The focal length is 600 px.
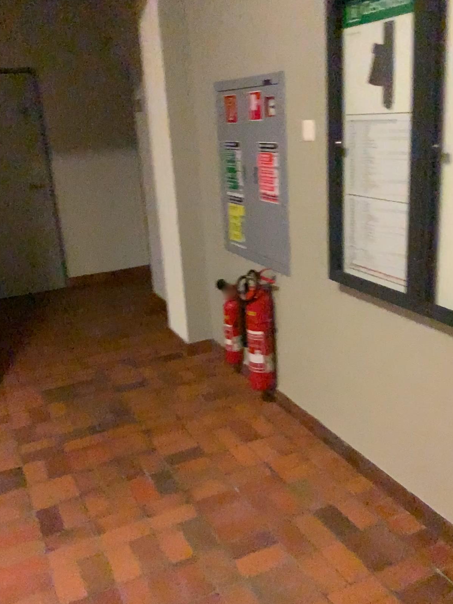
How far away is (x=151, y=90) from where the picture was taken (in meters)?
3.71

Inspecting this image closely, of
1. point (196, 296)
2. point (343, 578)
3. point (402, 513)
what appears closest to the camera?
point (343, 578)

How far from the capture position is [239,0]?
2975 mm

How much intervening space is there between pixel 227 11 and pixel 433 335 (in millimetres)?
2053

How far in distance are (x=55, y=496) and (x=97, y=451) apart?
0.37 meters

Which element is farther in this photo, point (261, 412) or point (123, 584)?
point (261, 412)

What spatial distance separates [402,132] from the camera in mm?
2053

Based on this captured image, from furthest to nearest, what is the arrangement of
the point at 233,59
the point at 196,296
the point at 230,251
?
the point at 196,296, the point at 230,251, the point at 233,59

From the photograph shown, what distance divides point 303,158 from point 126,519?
173cm

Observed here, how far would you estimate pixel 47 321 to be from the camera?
16.1 feet

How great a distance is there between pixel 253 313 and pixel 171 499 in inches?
42.9

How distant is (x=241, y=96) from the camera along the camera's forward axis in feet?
10.2

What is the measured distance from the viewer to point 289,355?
3148 mm

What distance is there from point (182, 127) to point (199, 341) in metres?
1.43

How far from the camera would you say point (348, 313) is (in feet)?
8.48

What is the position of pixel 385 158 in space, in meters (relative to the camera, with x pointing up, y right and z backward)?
(0.52, 0.57, -2.15)

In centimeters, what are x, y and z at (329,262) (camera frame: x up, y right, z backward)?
(17, 46, -265)

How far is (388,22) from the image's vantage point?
201 cm

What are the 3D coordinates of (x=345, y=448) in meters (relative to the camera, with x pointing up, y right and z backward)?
(-0.69, 0.56, -2.82)

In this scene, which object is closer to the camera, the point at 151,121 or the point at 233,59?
the point at 233,59

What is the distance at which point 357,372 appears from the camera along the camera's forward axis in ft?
8.51

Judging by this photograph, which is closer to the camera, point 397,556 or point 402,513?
point 397,556

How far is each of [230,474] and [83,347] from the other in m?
1.98
